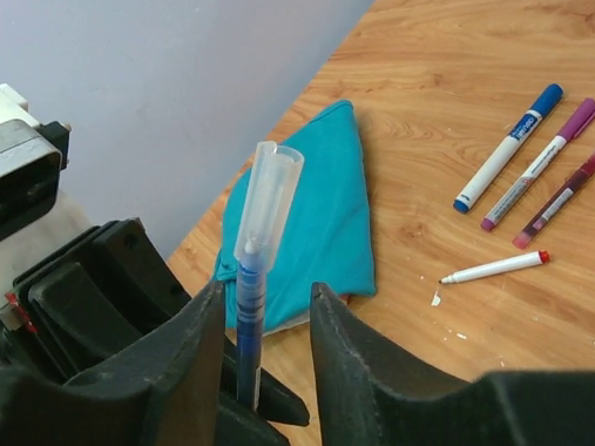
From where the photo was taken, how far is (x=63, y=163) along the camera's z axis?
0.646 ft

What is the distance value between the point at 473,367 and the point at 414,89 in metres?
0.373

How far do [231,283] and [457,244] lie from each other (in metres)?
0.267

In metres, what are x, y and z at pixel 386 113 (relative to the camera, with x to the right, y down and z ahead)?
(0.115, -0.142, 0.603)

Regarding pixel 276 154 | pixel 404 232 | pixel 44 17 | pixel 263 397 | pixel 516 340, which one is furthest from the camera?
pixel 44 17

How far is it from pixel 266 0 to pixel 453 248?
580 mm

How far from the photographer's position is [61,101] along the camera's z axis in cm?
67.7

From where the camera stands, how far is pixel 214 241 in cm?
70.4

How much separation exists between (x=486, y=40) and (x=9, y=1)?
0.631 meters

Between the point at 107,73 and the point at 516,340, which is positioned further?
the point at 107,73

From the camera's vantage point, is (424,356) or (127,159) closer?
(424,356)

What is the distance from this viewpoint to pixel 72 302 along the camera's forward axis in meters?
0.177

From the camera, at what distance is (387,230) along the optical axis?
47.9 cm

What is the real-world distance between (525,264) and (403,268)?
110 millimetres

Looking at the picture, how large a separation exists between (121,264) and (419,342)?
0.268 m

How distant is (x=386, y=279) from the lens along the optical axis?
1.451 feet

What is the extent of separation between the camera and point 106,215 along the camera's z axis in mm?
759

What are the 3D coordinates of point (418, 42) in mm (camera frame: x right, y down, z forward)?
(168, -252, 651)

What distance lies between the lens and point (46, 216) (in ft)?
0.658

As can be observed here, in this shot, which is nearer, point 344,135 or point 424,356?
point 424,356

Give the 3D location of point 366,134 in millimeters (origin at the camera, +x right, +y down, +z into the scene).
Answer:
(90, -115, 604)

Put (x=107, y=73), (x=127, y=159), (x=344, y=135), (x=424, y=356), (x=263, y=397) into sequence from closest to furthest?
(x=263, y=397) < (x=424, y=356) < (x=344, y=135) < (x=107, y=73) < (x=127, y=159)

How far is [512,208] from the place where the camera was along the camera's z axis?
15.72 inches
